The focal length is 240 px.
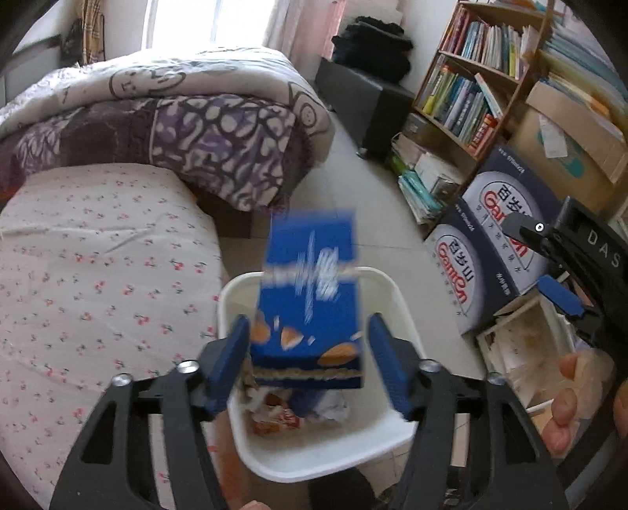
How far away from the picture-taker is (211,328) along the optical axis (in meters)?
0.212

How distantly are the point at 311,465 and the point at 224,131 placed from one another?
483 millimetres

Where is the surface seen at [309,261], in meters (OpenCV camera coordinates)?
(0.000, 0.001, 0.128)

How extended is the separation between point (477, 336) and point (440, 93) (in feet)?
2.945

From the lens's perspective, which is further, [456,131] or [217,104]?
[456,131]

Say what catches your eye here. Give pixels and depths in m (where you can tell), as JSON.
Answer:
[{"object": "floral sheet", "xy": [98, 294]}, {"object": "blue carton", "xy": [310, 310], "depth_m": 0.114}, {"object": "white trash bin", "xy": [314, 463], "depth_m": 0.172}]

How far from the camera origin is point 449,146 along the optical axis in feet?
2.859

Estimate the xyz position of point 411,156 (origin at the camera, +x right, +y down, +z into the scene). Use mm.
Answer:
(416, -420, 856)

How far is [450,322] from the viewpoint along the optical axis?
620 mm

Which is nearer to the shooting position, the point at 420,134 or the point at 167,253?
the point at 167,253

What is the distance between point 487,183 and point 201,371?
0.749 metres

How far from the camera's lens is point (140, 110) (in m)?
0.307

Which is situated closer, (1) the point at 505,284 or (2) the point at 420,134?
(1) the point at 505,284

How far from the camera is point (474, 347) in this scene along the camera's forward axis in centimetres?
58.1

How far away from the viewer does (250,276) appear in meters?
0.259

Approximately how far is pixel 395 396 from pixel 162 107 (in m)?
0.512

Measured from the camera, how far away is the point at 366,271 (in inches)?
12.09

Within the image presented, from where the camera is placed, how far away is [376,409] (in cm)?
32.1
